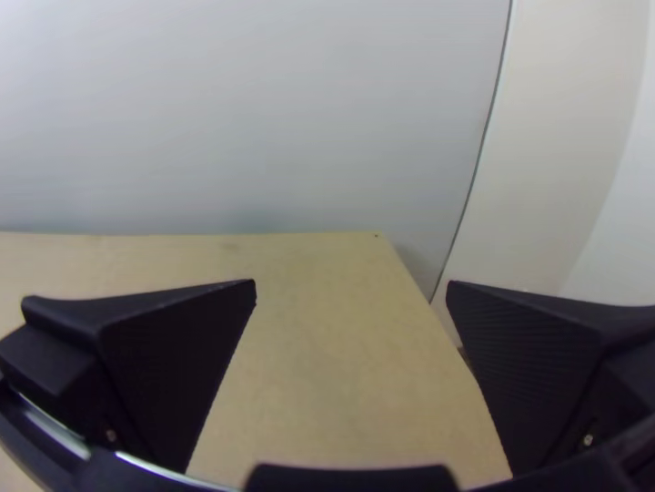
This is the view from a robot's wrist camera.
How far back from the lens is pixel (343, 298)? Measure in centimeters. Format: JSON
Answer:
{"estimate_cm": 48.7}
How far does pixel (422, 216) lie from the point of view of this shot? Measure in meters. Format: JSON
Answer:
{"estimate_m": 0.762}
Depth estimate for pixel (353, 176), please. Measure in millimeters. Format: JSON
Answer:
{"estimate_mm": 646}
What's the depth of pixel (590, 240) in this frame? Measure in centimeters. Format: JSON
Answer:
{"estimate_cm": 113.1}
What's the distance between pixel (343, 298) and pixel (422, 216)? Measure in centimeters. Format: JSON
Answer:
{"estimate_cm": 38.2}
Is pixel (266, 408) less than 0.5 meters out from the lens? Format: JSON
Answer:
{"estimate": true}
